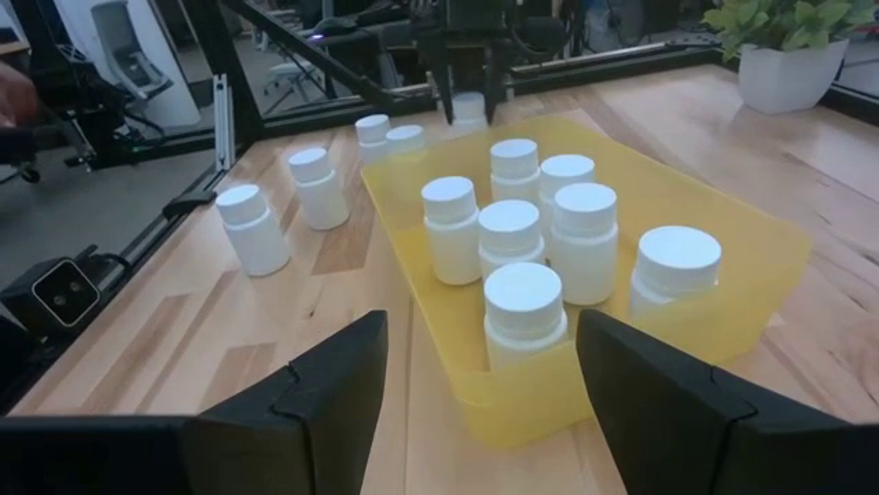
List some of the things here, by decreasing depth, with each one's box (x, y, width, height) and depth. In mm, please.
gray office chair: [91, 0, 82, 102], 3532 mm
white plant pot: [739, 40, 108, 74], 465 mm
white pill bottle: [356, 114, 34, 51], 456 mm
green potted plant: [705, 0, 171, 114], 436 mm
white pill bottle: [288, 147, 61, 84], 409 mm
white pill bottle: [386, 125, 40, 30], 407 mm
white pill bottle: [216, 184, 75, 92], 365 mm
white pill bottle: [490, 139, 50, 66], 327 mm
white pill bottle: [538, 154, 57, 85], 295 mm
white pill bottle: [422, 176, 59, 109], 295 mm
white pill bottle: [551, 183, 67, 122], 256 mm
white pill bottle: [478, 199, 67, 80], 249 mm
yellow plastic bin: [364, 117, 446, 331], 228 mm
white pill bottle: [630, 226, 92, 90], 203 mm
white pill bottle: [483, 263, 86, 107], 195 mm

